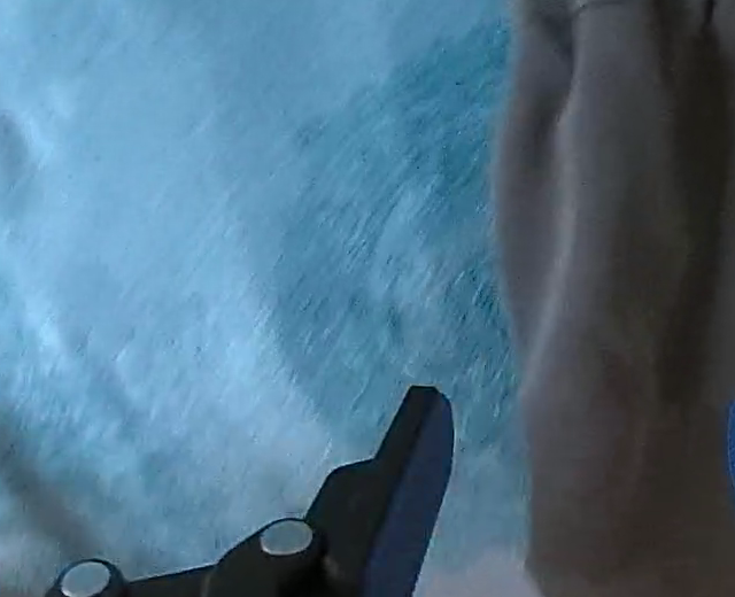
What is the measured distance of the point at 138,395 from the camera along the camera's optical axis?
280 millimetres

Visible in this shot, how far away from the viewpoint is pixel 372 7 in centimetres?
22.0

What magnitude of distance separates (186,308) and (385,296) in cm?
7.6

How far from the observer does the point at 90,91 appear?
226 millimetres

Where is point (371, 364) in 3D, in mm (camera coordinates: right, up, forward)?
(1, -26, 281)

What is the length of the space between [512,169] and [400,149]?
4.7 cm

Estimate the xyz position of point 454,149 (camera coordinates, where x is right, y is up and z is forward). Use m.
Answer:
(0.030, 0.052, 0.243)

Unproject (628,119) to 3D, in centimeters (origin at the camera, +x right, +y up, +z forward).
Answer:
(7.6, 5.3, 19.3)

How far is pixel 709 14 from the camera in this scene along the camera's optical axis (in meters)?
0.19

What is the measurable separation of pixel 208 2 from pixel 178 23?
0.01 meters

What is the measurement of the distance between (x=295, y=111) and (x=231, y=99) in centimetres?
2.3

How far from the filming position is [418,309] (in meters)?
0.27

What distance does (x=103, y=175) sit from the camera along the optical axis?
240 mm

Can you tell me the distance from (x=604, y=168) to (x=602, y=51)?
0.04m

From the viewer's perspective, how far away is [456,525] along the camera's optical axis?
32.2cm

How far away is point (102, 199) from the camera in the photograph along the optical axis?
243 millimetres

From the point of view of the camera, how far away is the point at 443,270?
0.26 m

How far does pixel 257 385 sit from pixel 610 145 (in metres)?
0.17
